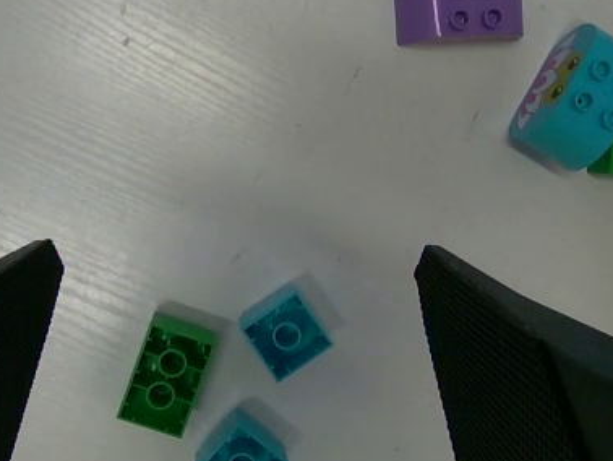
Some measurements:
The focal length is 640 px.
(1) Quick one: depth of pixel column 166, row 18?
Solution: About 28.7 cm from the camera.
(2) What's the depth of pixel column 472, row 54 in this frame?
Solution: Roughly 31.2 cm.
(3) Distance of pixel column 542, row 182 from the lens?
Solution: Estimated at 32.6 cm.
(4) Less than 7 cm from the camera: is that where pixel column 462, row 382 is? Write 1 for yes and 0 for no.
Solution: 0
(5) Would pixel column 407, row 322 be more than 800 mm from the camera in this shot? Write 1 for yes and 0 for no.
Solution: 0
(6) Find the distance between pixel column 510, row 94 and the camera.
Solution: 31.8 cm from the camera.
